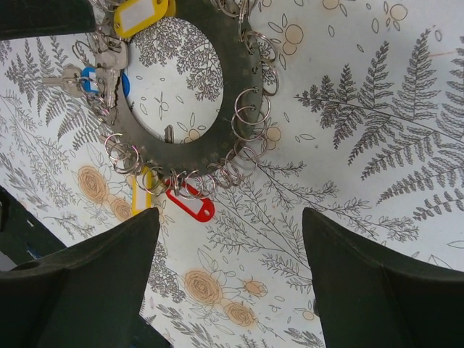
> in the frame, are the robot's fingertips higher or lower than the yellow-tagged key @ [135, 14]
Lower.
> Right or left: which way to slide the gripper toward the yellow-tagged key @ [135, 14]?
Left.
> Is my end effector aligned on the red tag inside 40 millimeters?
No.
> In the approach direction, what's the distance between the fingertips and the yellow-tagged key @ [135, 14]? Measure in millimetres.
126 millimeters.
